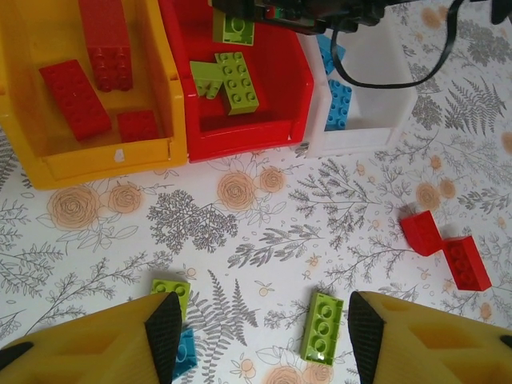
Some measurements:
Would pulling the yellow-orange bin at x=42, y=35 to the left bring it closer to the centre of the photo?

No.

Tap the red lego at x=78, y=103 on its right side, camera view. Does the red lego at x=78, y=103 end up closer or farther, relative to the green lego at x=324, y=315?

Farther.

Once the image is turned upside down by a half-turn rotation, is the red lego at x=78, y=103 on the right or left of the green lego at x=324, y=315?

Right.

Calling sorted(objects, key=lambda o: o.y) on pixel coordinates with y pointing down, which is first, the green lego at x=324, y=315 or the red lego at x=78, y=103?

The red lego.

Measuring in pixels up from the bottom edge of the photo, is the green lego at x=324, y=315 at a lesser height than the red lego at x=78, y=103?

Yes.

